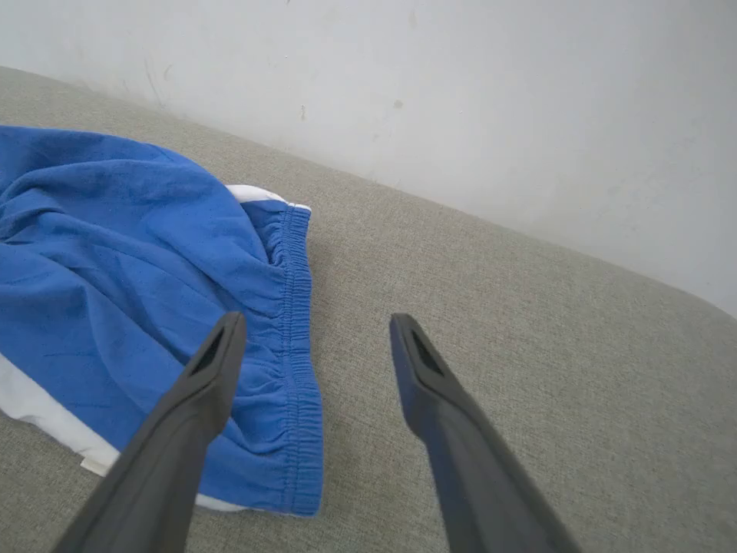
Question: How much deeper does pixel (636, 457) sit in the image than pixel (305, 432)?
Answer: 8.1 centimeters

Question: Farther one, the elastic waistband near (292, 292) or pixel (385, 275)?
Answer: Pixel (385, 275)

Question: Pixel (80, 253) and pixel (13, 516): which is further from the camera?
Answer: Pixel (80, 253)

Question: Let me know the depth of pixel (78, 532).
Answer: 4.7 centimeters

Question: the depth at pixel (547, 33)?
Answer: 38.7 centimeters

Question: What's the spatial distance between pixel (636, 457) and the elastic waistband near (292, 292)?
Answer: 23.4 centimeters

